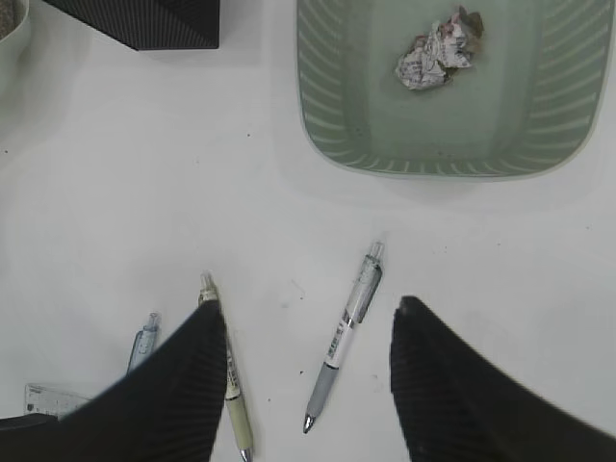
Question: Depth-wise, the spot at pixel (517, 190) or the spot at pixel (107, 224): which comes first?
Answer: the spot at pixel (517, 190)

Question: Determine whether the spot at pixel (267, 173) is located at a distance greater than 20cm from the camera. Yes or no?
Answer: yes

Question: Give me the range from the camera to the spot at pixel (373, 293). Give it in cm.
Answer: 34.0cm

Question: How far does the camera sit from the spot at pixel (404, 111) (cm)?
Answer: 32.7cm

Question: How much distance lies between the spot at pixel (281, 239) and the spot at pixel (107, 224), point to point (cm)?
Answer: 14.7cm

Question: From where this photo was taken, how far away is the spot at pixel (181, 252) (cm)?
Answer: 37.3cm

